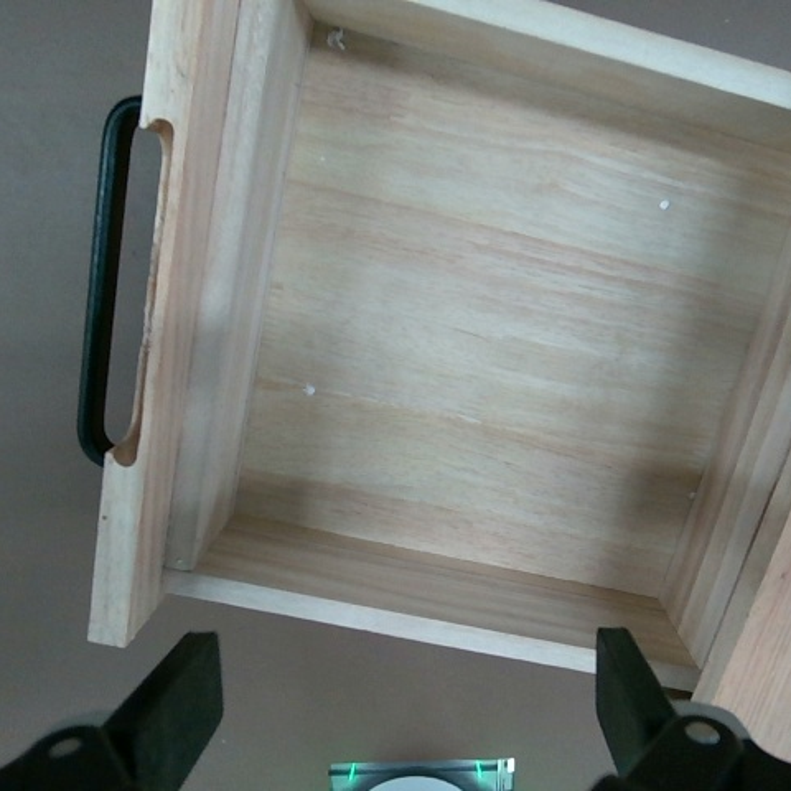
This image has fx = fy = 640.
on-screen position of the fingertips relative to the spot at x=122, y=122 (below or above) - below
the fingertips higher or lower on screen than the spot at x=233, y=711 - higher
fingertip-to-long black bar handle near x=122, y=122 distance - 9.2 inches
